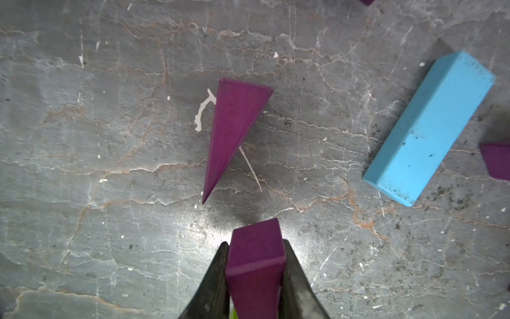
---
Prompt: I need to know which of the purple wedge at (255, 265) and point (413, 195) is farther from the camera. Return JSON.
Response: {"value": "point (413, 195)"}

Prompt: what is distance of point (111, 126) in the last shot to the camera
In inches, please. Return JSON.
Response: {"value_in": 4.3}

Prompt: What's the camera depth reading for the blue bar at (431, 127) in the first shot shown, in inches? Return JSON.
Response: {"value_in": 4.1}

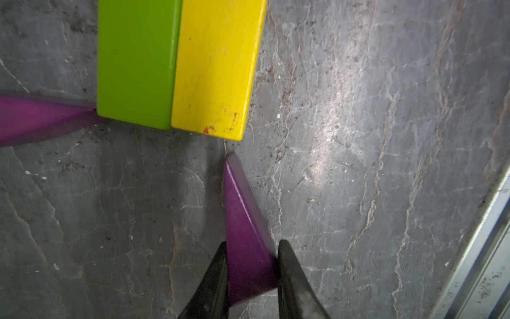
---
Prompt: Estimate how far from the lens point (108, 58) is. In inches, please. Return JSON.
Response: {"value_in": 2.5}

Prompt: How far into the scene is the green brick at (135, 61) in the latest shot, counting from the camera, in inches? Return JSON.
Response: {"value_in": 2.5}

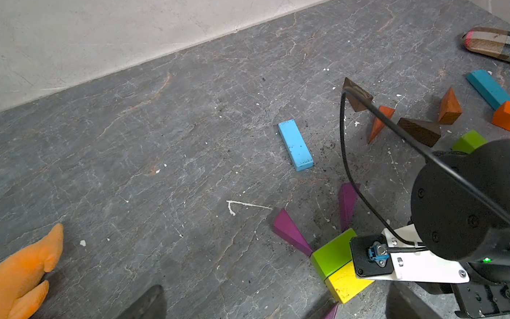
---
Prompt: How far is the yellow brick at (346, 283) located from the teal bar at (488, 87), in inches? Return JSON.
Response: {"value_in": 17.3}

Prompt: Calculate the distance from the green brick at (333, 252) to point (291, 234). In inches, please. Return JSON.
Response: {"value_in": 2.1}

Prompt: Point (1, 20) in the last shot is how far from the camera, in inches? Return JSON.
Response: {"value_in": 17.3}

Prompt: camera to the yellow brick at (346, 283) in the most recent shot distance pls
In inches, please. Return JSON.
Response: {"value_in": 10.4}

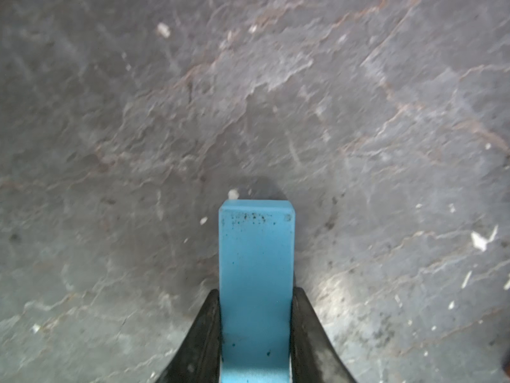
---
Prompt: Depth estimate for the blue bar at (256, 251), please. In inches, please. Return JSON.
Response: {"value_in": 3.1}

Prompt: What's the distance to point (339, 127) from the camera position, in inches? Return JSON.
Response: {"value_in": 3.4}

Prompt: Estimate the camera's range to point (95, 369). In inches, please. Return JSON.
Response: {"value_in": 4.2}

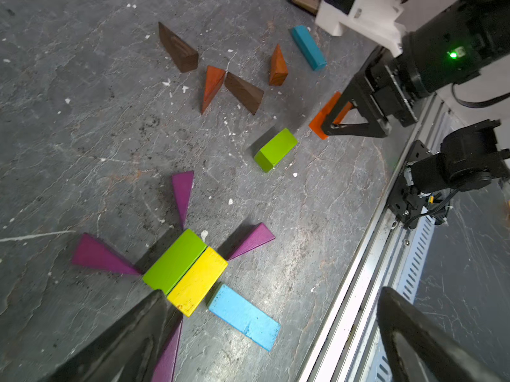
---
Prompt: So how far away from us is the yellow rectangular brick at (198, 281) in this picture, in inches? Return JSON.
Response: {"value_in": 9.0}

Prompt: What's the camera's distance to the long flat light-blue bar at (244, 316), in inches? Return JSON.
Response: {"value_in": 9.8}

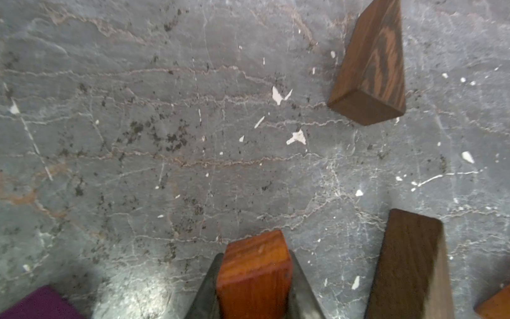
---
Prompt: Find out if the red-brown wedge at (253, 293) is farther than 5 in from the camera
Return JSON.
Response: {"value": false}

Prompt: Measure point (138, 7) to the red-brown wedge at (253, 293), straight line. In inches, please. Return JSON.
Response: {"value_in": 5.3}

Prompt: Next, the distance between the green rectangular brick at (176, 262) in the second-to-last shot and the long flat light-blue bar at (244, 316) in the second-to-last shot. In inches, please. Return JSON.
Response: {"value_in": 3.8}

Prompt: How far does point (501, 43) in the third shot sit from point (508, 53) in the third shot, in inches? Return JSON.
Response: {"value_in": 0.9}

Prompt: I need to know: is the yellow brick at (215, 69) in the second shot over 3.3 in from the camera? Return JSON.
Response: {"value": false}

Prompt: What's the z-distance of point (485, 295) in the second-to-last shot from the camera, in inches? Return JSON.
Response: {"value_in": 15.8}

